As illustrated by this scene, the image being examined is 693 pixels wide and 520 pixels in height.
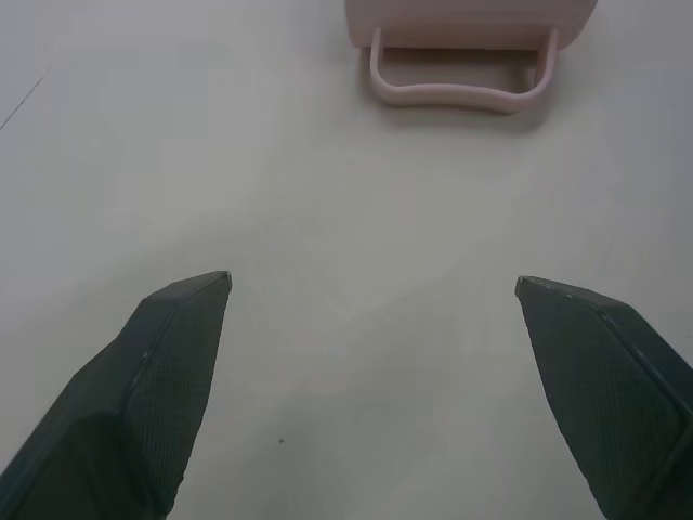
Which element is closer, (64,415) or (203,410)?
(64,415)

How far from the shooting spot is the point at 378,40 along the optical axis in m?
0.194

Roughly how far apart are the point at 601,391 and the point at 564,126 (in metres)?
0.156

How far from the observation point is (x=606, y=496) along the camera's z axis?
2.63 inches

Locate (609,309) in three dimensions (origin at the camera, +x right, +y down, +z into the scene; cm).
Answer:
(4.5, 0.8, 7.3)

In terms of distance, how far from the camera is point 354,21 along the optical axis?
192 millimetres

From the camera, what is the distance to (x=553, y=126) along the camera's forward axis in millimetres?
191

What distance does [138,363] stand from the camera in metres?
0.061

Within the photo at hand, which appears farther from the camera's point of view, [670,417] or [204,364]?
[204,364]

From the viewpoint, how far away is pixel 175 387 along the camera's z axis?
0.069 metres

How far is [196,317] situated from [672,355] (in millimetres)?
78

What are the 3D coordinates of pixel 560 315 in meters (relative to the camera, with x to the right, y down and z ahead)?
(0.041, 0.011, 0.082)

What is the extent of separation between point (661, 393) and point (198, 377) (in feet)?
0.242

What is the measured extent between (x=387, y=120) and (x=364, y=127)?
0.011 m

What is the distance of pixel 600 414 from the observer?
6.9cm

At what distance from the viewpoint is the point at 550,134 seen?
0.620ft

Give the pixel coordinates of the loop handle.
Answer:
(459, 79)
